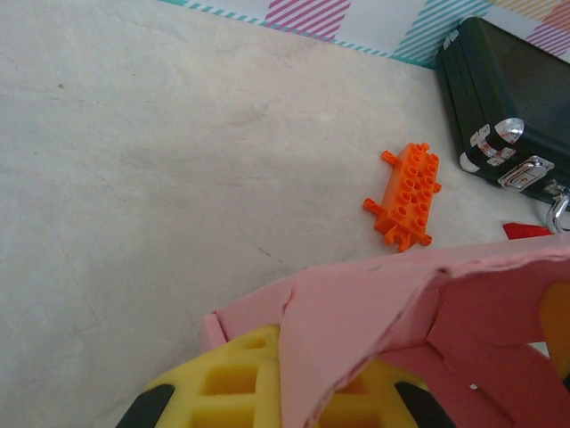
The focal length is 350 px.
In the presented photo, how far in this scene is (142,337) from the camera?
17.3 centimetres

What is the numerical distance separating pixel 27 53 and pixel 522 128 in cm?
38.6

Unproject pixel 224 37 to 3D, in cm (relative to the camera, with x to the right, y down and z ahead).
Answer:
(-5.1, -16.6, 32.5)

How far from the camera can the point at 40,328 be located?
160 millimetres

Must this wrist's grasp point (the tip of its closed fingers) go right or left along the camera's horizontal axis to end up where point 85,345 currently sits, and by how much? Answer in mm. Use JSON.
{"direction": "left", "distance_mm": 92}

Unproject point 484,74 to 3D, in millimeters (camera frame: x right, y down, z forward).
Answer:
(204, -140, 345)

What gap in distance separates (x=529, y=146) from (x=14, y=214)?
1.253ft

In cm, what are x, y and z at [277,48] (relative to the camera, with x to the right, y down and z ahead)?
(-0.2, -16.5, 34.5)

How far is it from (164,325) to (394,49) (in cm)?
42.2

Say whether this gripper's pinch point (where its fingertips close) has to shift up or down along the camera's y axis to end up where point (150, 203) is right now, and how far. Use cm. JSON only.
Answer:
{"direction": "up", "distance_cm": 4.2}

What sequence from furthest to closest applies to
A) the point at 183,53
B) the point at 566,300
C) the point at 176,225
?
1. the point at 183,53
2. the point at 176,225
3. the point at 566,300

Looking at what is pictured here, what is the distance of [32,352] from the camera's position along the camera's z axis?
154mm

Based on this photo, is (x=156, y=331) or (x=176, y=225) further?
(x=176, y=225)

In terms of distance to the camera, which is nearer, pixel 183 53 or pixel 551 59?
pixel 183 53

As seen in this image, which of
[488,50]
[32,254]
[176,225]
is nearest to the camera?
[32,254]

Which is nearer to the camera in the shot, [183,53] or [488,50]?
[183,53]

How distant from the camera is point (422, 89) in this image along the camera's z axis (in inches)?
15.99

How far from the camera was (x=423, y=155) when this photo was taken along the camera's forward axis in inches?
11.99

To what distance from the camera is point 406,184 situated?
0.270 metres

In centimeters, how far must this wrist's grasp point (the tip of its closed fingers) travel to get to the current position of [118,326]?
11.4

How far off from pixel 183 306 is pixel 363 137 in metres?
0.219

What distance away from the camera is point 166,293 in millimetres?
188

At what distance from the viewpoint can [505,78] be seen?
0.334 m

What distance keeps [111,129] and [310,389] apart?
0.223 meters

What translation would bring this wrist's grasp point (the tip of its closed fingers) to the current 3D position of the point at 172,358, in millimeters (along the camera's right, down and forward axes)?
(-54, 36, 80)

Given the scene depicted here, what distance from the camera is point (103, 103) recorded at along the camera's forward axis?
238 mm

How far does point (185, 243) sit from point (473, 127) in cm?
29.2
